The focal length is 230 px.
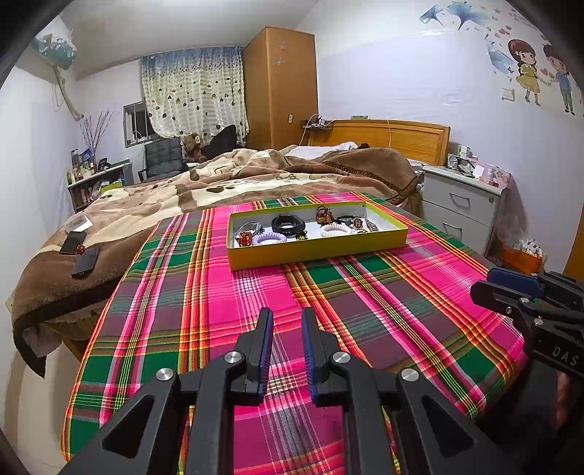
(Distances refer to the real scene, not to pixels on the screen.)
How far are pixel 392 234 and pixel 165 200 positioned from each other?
0.851 m

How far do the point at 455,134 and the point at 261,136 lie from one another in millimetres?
1883

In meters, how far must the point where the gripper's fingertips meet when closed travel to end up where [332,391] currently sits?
0.068

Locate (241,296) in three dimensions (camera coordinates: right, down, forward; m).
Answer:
(-0.055, 0.047, 0.250)

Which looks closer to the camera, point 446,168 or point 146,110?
point 446,168

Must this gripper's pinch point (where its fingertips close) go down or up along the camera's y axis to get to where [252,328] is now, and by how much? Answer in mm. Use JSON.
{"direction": "down", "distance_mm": 36}

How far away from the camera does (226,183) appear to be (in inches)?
41.84

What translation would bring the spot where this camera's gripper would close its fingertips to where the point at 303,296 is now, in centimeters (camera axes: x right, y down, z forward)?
(1.6, 1.1, 11.8)

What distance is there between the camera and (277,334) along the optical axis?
0.664ft

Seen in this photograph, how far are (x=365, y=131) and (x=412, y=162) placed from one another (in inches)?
26.13

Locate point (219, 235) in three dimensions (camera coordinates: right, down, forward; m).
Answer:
(-0.130, -0.037, 0.401)

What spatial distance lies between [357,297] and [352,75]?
2108 millimetres

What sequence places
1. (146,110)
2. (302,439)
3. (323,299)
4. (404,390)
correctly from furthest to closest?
(146,110), (323,299), (302,439), (404,390)

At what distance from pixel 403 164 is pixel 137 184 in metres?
1.846

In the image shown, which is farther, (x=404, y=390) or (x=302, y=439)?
(x=302, y=439)

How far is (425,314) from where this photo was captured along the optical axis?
0.677ft

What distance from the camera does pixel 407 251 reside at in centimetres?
32.8

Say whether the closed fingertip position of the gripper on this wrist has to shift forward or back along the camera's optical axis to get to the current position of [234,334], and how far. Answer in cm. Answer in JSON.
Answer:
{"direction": "forward", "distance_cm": 7.1}

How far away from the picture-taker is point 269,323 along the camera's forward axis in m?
0.103

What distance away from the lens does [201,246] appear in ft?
1.192

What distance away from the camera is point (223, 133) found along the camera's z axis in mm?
2367

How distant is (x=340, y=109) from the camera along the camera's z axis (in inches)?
69.01

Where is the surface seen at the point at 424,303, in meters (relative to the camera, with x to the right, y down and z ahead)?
(0.157, 0.056, 0.223)

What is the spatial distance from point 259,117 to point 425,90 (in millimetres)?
1691

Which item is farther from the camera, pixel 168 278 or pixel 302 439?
pixel 168 278

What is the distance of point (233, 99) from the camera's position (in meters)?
2.232

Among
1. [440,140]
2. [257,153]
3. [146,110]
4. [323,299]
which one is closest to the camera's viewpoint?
[323,299]
